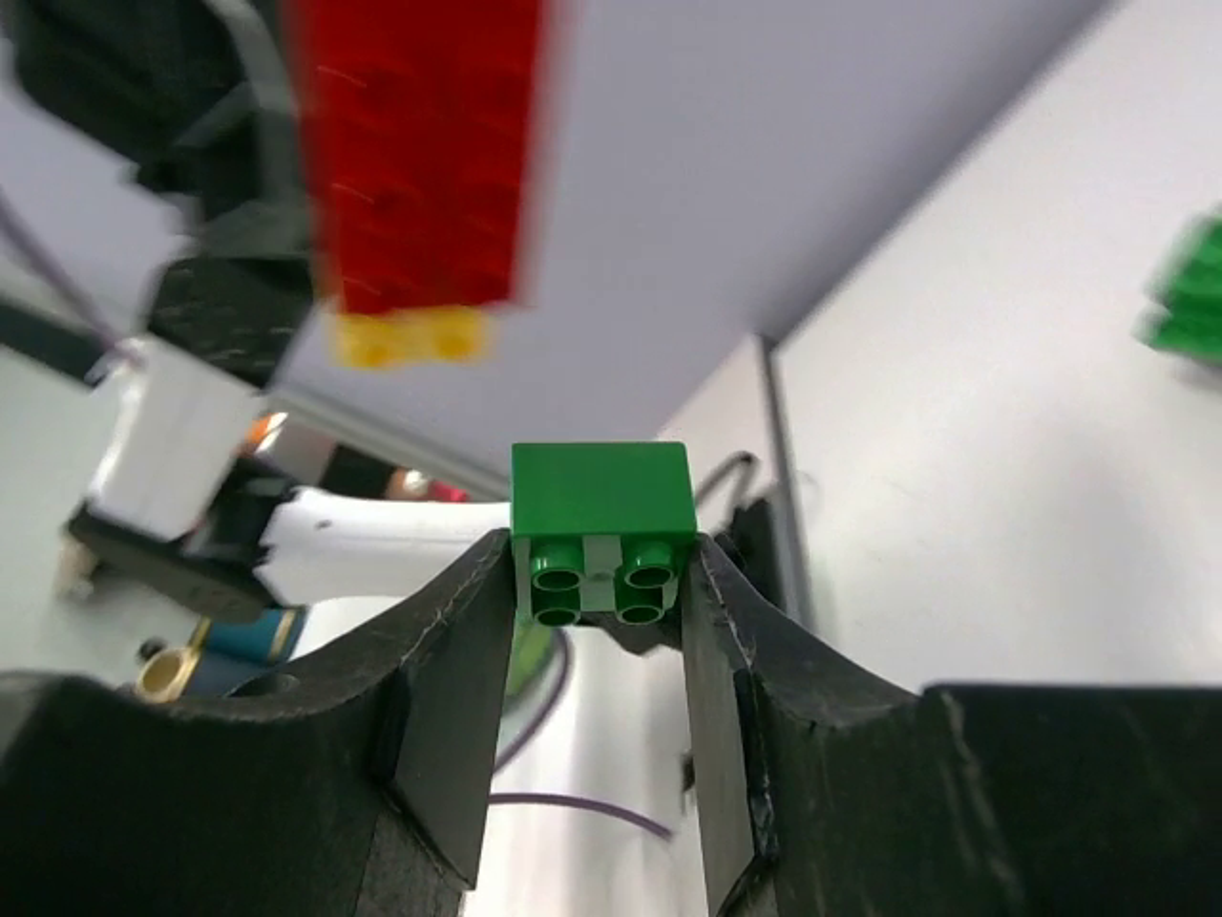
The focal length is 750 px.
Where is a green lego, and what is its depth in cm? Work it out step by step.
Position in the image: (604, 511)
Edges: (512, 534), (695, 534)
Span in the image = 695 - 512 = 183 px
Physical span: about 3.2 cm
Distance from the camera = focal length * physical span / span in the image = 750 * 3.2 / 183 = 13.1 cm
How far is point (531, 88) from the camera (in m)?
0.10
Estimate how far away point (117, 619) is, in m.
2.21
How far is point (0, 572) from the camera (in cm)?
215.4
